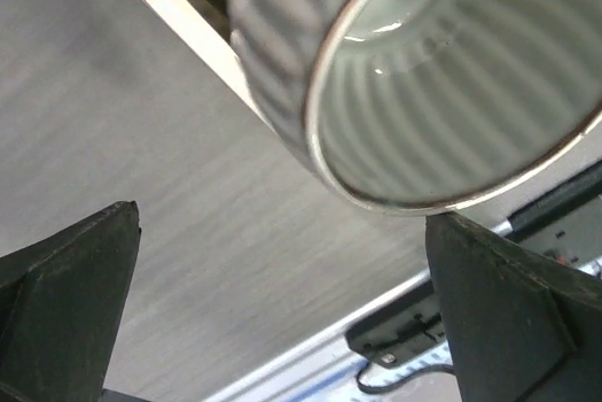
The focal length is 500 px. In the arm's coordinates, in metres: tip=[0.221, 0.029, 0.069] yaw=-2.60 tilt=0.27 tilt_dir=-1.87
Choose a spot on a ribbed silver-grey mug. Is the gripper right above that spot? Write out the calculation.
Ribbed silver-grey mug: pixel (448, 0)
Where the gripper would land: (251, 104)
Gap right in the picture ≈ 0.066 m
Gap up in the picture ≈ 0.043 m
Picture right, in the arm's axes = (cos(yaw), sin(yaw)) = (cos(-2.60), sin(-2.60)) = (-0.857, -0.516)
Picture up, in the arm's axes = (-sin(yaw), cos(yaw)) = (0.516, -0.857)
Move = gap right × picture right + gap up × picture up = 0.066 × (-0.857, -0.516) + 0.043 × (0.516, -0.857) = (-0.034, -0.071) m
Goal = tip + move = (0.221, 0.029) + (-0.034, -0.071) = (0.187, -0.042) m
Length of the move = √((-0.034)² + (-0.071)²) = 0.079 m
Lined up (within 0.02 m)? 0.079 ≥ 0.02, so no
